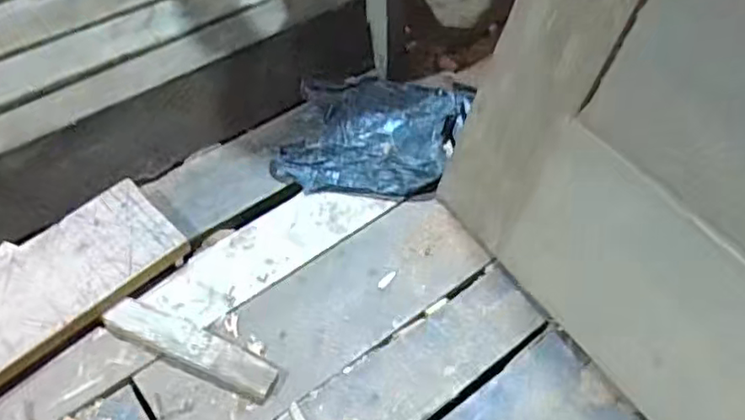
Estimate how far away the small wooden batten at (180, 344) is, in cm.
67.8
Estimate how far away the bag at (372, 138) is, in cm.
85.3
